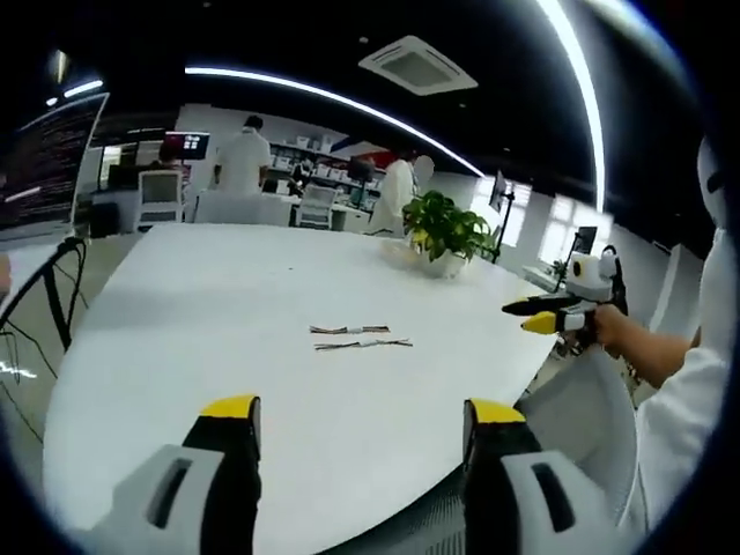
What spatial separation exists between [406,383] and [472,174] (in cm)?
631.5

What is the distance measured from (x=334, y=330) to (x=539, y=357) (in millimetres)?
532

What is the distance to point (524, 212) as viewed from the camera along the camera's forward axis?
4.65 meters

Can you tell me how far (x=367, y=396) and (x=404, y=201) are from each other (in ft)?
5.36

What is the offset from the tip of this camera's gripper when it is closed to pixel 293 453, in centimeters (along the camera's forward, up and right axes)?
(6.9, -11.5, -7.1)

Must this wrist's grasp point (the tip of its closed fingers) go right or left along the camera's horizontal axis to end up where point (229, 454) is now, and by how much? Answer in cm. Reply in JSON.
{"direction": "left", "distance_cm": 4.4}

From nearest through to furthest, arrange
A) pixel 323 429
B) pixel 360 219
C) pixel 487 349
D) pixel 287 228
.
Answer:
pixel 323 429, pixel 487 349, pixel 287 228, pixel 360 219

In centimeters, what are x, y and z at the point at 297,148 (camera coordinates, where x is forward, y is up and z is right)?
(523.7, 346.9, -174.8)

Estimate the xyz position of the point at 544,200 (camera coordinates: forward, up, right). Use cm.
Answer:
(422.1, 196.6, 400.4)

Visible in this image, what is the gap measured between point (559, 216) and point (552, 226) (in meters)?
0.28

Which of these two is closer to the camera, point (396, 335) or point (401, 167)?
point (396, 335)

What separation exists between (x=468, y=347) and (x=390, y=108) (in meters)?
4.68

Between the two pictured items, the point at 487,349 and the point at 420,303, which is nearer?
the point at 487,349

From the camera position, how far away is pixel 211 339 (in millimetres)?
307

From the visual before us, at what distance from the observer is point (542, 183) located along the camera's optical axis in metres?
4.10

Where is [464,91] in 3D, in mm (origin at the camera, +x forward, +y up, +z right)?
(2326, 2652, 1313)

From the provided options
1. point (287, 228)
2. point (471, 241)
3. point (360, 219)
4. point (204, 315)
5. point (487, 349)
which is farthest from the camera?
point (360, 219)

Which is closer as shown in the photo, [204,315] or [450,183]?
[204,315]

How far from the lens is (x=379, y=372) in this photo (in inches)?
13.90

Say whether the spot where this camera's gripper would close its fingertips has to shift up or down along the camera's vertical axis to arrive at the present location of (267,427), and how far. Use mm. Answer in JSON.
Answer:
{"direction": "down", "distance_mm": 99}

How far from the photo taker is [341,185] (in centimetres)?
556.7

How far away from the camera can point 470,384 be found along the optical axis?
369mm

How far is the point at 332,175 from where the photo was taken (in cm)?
553.7

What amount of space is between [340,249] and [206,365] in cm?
77.1

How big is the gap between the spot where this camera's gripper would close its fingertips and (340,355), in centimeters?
25.4

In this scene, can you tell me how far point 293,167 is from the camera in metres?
5.39

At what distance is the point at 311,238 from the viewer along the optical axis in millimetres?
1048
